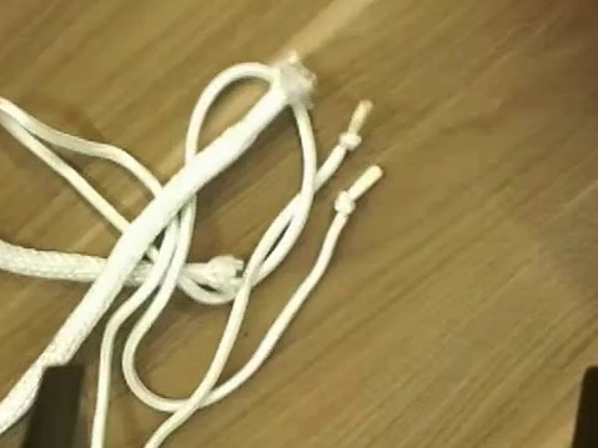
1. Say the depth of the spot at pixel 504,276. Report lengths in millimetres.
519
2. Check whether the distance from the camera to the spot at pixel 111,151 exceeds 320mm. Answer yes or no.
yes
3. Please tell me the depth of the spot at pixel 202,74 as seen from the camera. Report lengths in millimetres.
460
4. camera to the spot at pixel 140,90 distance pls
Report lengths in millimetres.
453
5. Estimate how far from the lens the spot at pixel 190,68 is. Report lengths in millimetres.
458
